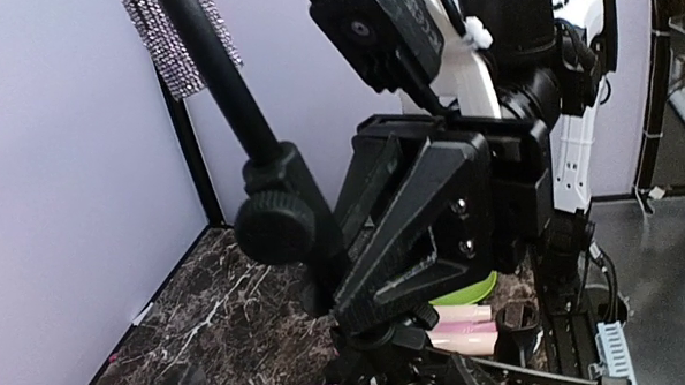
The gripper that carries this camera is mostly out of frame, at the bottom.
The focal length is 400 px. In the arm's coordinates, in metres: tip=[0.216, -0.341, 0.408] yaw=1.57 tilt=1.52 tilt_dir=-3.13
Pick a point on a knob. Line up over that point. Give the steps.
Knob: pixel (275, 223)
Where the gripper would land: below the picture
Offset right in the picture ~ -0.006 m
Offset up in the picture ~ 0.025 m
Picture right, in the arm's axes = (cos(yaw), sin(yaw)) = (cos(1.57), sin(1.57)) = (0.001, 1.000)
Picture up, in the arm's axes = (-sin(yaw), cos(yaw)) = (-1.000, 0.001)
Move = offset right * picture right + offset up * picture up = -0.006 * (0.001, 1.000) + 0.025 * (-1.000, 0.001) = (-0.025, -0.006) m
Goal = tip + move = (0.216, -0.341) + (-0.025, -0.006) = (0.191, -0.347) m
Distance to move = sqrt((-0.025)**2 + (-0.006)**2) = 0.026 m
Lined up already (within 0.02 m)? 0.026 >= 0.02, so no
